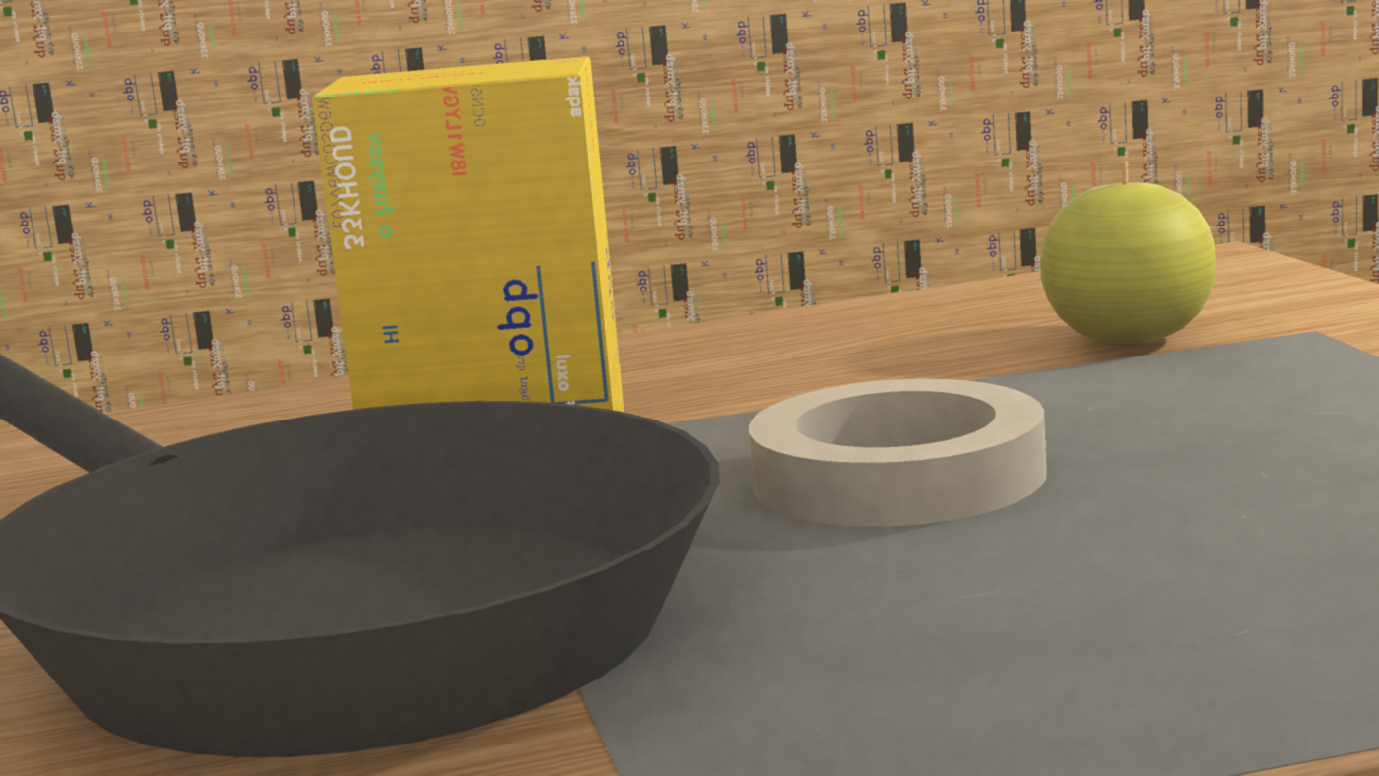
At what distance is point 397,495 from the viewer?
31.37 inches

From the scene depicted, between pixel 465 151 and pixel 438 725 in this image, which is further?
pixel 465 151

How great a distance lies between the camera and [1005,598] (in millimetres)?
686

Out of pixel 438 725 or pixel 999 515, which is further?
pixel 999 515

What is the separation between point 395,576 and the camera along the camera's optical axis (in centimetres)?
74.4

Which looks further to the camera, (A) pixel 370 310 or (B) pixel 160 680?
(A) pixel 370 310

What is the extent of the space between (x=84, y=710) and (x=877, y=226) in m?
3.387

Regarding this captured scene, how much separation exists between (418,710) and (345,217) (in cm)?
26.4

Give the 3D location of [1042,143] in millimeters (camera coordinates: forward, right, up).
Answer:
(3953, 653, 453)

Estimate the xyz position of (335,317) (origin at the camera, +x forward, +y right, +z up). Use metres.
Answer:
(3.924, -0.650, 0.129)

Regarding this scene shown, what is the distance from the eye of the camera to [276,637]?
22.82 inches

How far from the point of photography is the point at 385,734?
0.610m

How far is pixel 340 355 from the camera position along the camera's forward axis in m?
3.943

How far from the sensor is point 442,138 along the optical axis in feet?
2.637

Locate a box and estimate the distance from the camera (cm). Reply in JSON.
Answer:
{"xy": [470, 234], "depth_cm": 81.3}

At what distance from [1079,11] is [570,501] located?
129.76 inches

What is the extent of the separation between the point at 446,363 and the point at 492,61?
10.075 ft

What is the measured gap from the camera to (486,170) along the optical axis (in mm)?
807
